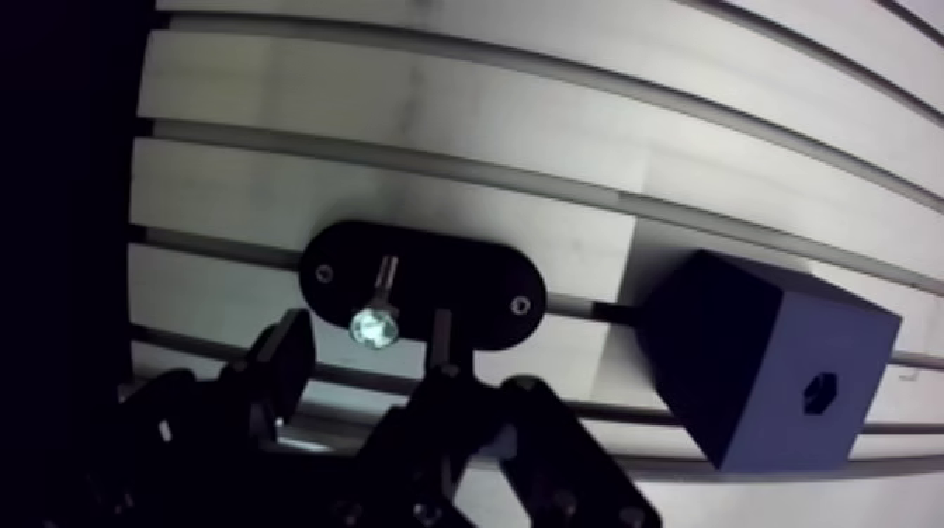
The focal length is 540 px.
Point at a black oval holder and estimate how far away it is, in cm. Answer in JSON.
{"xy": [464, 275], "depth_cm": 21.9}
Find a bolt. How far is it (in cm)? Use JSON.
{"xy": [519, 304], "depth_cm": 22.3}
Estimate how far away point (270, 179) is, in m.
0.215
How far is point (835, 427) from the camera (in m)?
0.181
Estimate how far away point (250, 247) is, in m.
0.227
